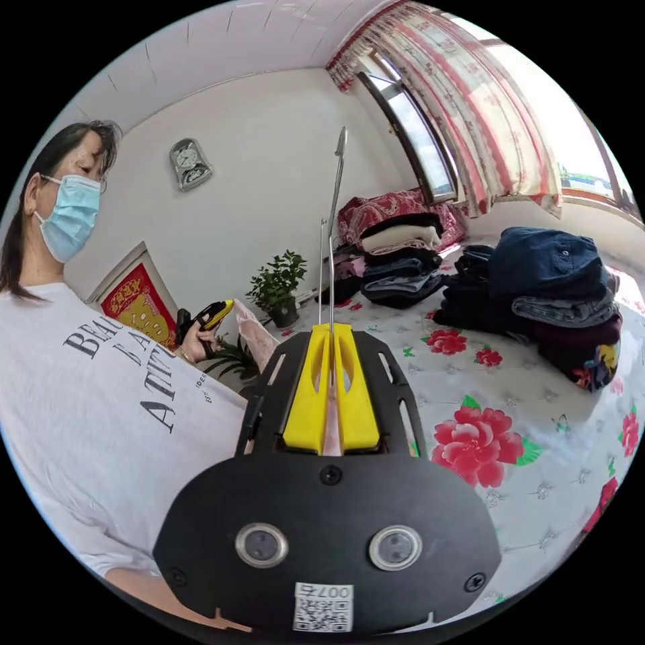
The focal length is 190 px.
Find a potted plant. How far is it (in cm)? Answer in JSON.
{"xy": [274, 285], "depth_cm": 107.7}
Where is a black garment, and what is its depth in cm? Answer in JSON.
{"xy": [415, 218], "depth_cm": 68.6}
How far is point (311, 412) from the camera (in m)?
0.068
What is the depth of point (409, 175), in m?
1.564
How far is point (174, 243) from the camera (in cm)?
118.9
